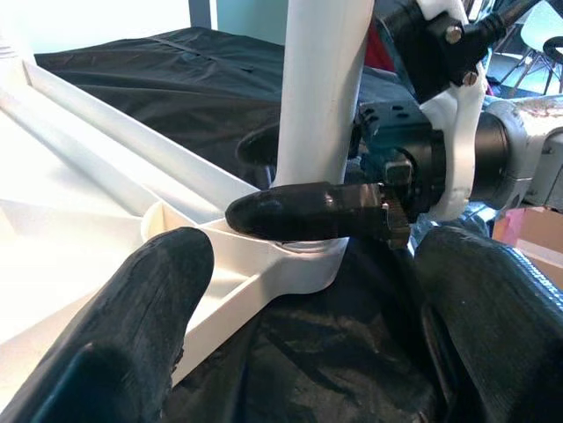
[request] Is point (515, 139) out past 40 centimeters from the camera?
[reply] no
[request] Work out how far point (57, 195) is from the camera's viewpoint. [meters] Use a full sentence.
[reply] Along the camera's viewing axis, point (57, 195) is 0.258 meters out.
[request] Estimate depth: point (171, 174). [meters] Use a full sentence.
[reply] The distance from the camera to point (171, 174) is 0.281 meters.
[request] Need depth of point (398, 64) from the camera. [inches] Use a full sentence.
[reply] Measured from the camera, point (398, 64) is 6.0 inches away.
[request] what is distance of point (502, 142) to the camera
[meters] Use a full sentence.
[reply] Seen from the camera, point (502, 142) lies at a depth of 0.170 meters.
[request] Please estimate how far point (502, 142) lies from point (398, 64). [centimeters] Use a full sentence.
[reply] Point (398, 64) lies at a distance from point (502, 142) of about 6.5 centimeters.
